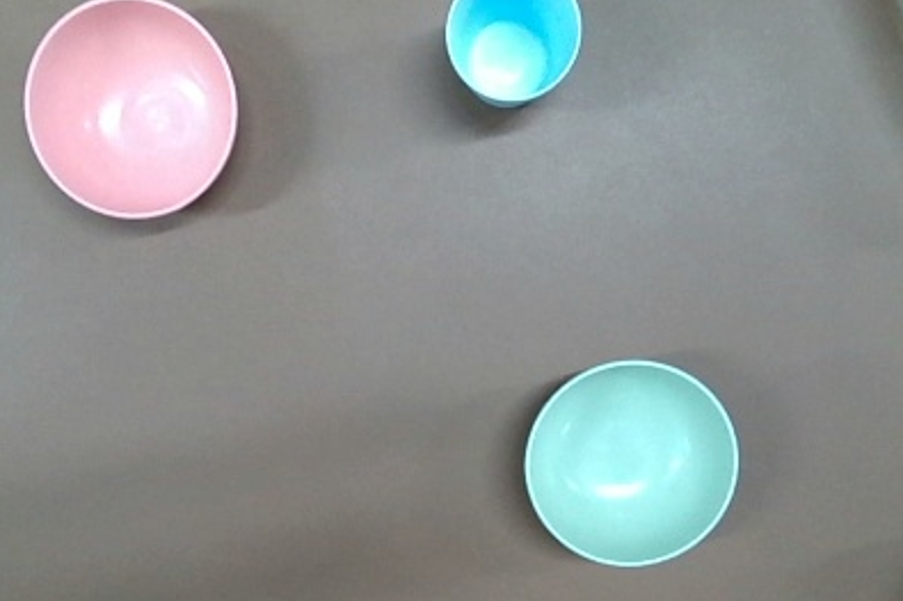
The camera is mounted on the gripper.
To get the green bowl @ (634, 446) out of the picture by the shortest sideways route, do I slide it right or left?
Answer:
right
To hold on to the green bowl @ (634, 446) for as long as possible while panning, which way should the camera go, left or right?
Answer:
right
